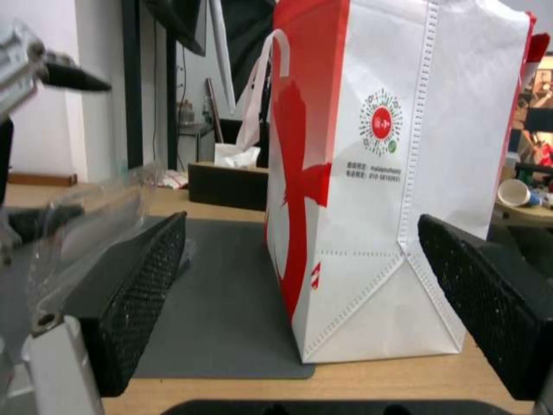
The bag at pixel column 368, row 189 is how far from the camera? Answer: Around 25.8 cm.
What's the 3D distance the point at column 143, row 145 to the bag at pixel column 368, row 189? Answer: Around 101.2 cm.
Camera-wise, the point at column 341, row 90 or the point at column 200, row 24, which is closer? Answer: The point at column 341, row 90.
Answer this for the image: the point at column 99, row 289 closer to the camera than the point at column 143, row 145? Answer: Yes.
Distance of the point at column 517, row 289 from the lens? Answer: Around 7.4 cm.
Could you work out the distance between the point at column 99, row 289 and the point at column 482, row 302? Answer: Around 11.0 cm.
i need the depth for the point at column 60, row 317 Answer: Around 6.6 cm.
